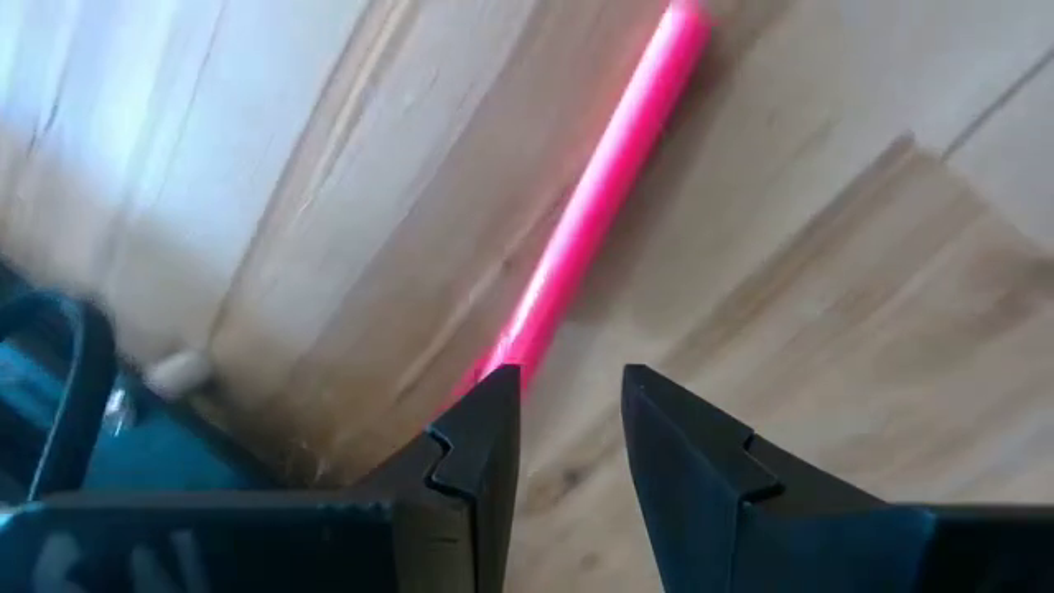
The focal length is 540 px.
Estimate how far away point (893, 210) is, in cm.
10.9
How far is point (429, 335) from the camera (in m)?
0.147
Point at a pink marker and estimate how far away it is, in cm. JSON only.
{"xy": [596, 210], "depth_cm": 11.5}
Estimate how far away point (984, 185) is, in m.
0.104
